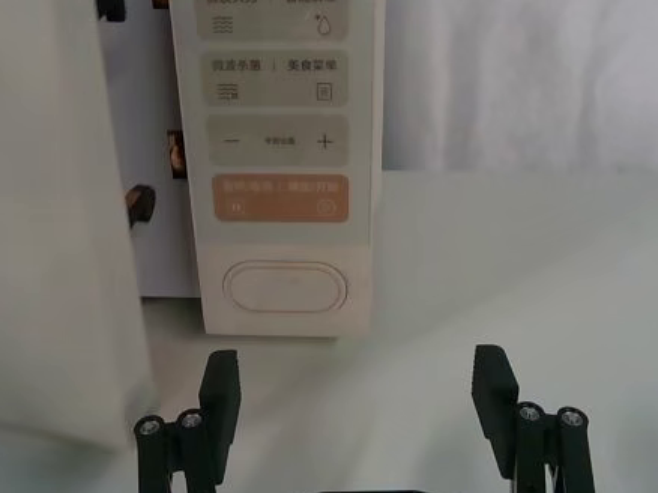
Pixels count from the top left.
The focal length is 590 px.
How long is it, the button in cm? Number only.
Answer:
6
The control panel or the button, which one's closer?
Answer:
control panel
Grasp planning: width of the orange key in cm? Number only.
Answer:
2
